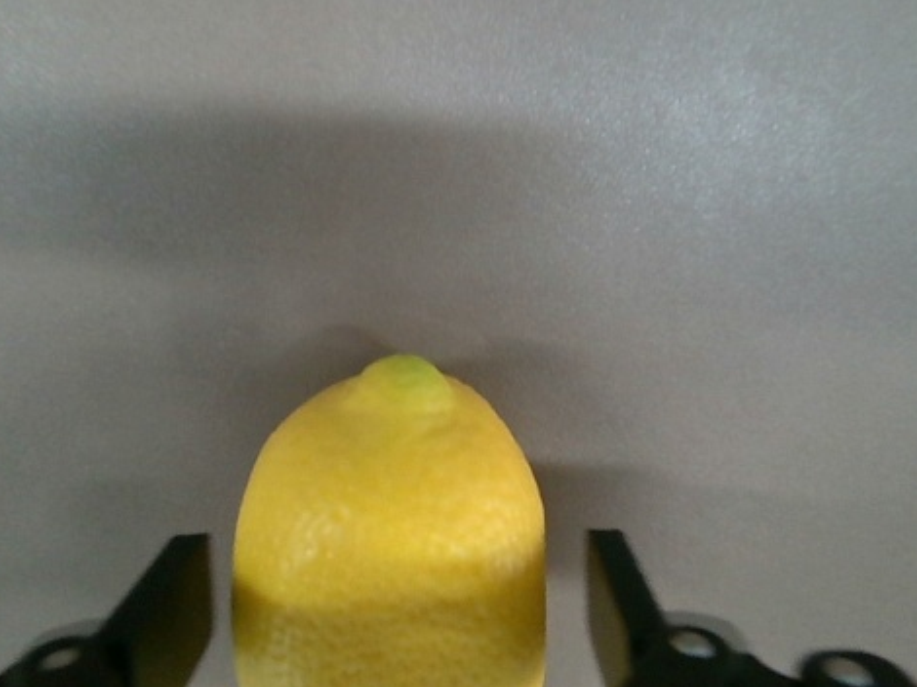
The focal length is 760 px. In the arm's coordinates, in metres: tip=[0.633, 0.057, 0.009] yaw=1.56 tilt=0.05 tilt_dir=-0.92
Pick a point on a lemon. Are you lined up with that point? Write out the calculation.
Lemon: pixel (389, 598)
Spot straight below the gripper: (398, 555)
Error right in the picture ≈ 0.004 m
Error up in the picture ≈ 0.016 m (measured parallel to the ground, though from here the point appears below the landing spot)
Picture right, in the arm's axes = (cos(yaw), sin(yaw)) = (cos(1.56), sin(1.56)) = (0.011, 1.000)
Picture up, in the arm's axes = (-sin(yaw), cos(yaw)) = (-1.000, 0.011)
Move = error right * picture right + error up * picture up = 0.004 * (0.011, 1.000) + 0.016 * (-1.000, 0.011) = (-0.016, 0.004) m
New position = tip + move = (0.633, 0.057) + (-0.016, 0.004) = (0.617, 0.061) m
Distance to move = sqrt((-0.016)^2 + 0.004^2) = 0.016 m
Lined up (within 0.02 m)? 0.016 < 0.02, so yes
